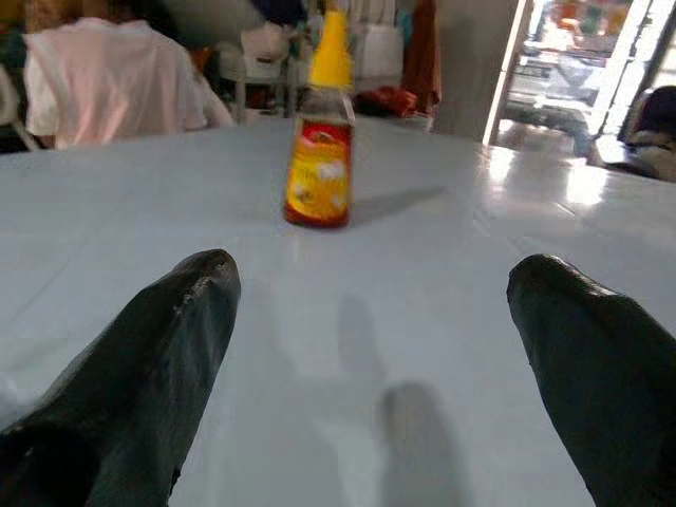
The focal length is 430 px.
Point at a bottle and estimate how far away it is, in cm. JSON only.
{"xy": [318, 195], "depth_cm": 34.9}
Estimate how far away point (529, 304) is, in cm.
9.4
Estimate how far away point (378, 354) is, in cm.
21.7
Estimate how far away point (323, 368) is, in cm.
20.5
